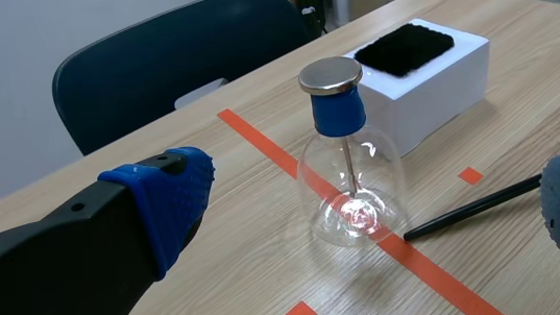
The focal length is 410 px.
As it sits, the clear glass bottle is 0.155 m tall.
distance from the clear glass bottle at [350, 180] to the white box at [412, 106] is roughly 0.136 m
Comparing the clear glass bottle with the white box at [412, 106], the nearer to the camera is the clear glass bottle.
